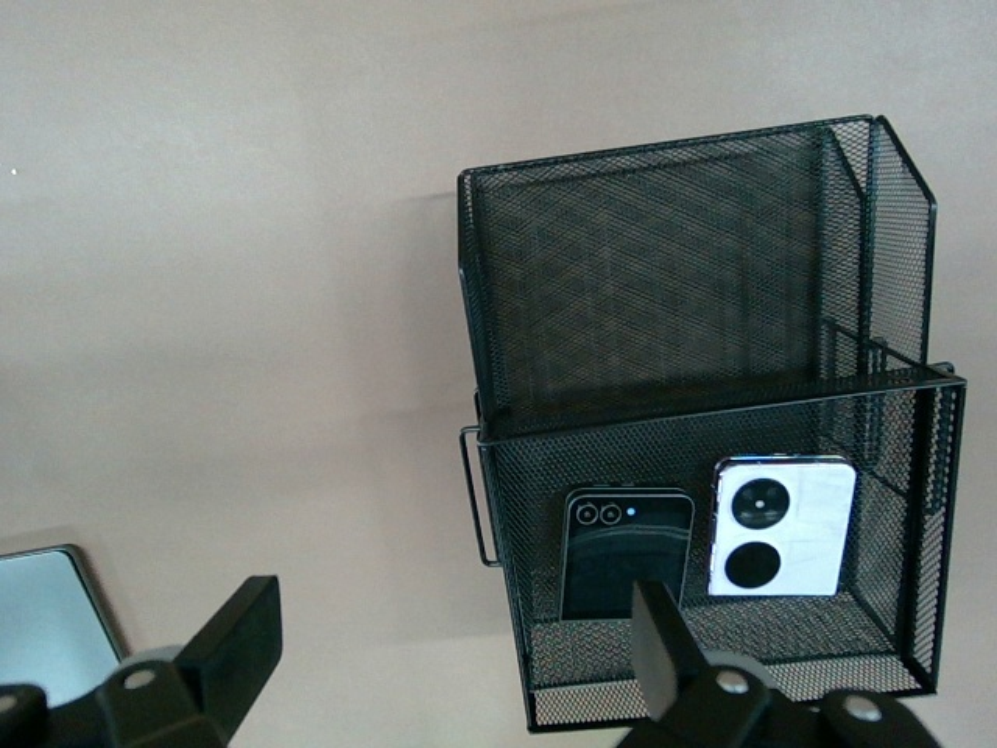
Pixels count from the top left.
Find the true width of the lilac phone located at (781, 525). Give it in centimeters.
7.6 cm
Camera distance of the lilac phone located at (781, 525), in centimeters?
33.7 cm
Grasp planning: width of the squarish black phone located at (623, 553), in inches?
2.7 in
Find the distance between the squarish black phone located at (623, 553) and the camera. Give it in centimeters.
34.0 cm
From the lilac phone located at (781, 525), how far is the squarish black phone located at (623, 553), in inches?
3.5 in
